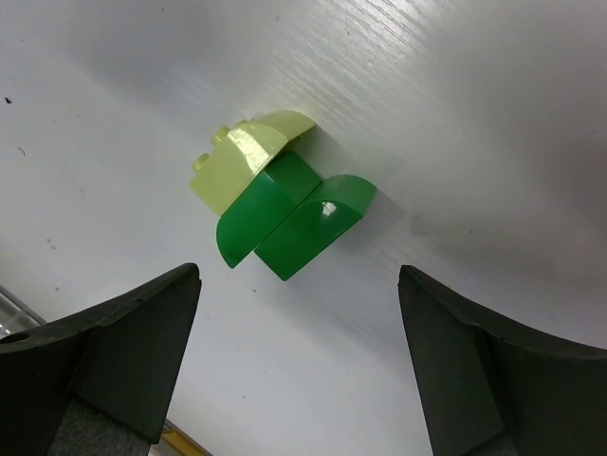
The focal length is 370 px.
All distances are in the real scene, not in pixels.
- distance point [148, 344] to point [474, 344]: 0.085 m
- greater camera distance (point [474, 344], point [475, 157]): Point [475, 157]
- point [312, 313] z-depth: 0.201 m
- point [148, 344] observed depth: 0.104 m
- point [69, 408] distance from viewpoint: 0.071 m
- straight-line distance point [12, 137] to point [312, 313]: 0.205 m
